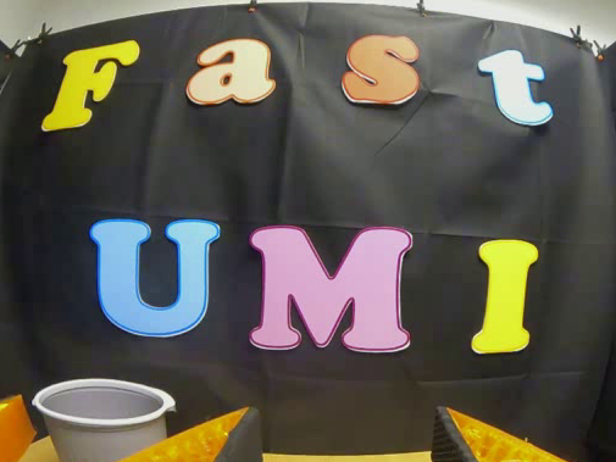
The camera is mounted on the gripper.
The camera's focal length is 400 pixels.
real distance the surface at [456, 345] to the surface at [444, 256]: 23 cm
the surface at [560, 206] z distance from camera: 83 cm
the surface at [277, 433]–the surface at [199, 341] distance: 29 cm
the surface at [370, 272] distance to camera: 80 cm
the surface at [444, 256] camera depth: 81 cm
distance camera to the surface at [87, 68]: 89 cm
